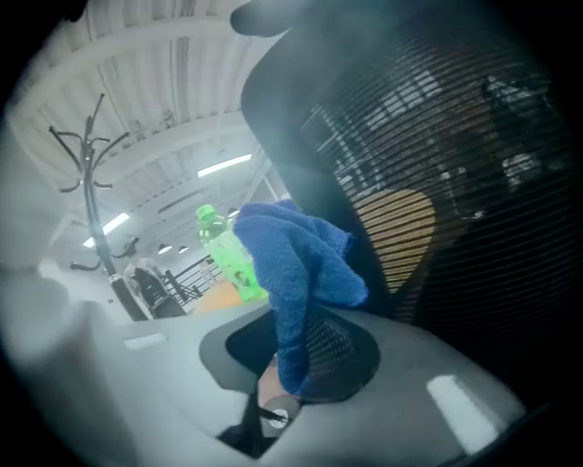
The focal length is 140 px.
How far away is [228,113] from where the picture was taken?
74.72 inches

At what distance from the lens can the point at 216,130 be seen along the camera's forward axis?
1.843m

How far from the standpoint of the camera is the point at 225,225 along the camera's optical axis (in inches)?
9.76

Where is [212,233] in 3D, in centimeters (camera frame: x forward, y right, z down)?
(23.4, -14.9, 0.6)

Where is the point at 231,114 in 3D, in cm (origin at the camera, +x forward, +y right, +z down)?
(193.7, -112.0, -211.8)

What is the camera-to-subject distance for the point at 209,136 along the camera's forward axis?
1.840 m

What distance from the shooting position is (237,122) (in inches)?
79.24

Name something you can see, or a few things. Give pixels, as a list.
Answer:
- blue cloth (296, 260)

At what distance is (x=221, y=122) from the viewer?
1.866 metres

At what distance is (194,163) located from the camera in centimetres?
273.2

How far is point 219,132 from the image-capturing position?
1.891 metres
